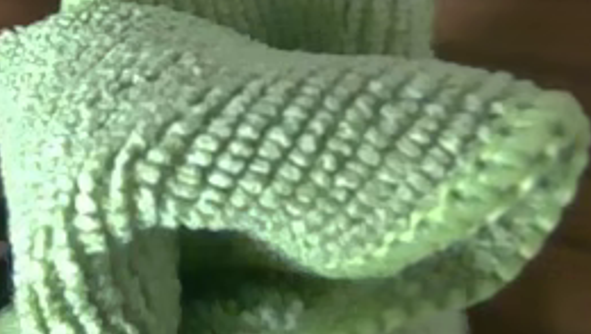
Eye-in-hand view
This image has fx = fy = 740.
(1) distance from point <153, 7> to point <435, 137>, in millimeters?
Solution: about 42 mm
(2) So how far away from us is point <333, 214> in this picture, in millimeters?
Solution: about 72 mm
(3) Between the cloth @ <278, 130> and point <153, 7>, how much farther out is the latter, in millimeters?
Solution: about 23 mm
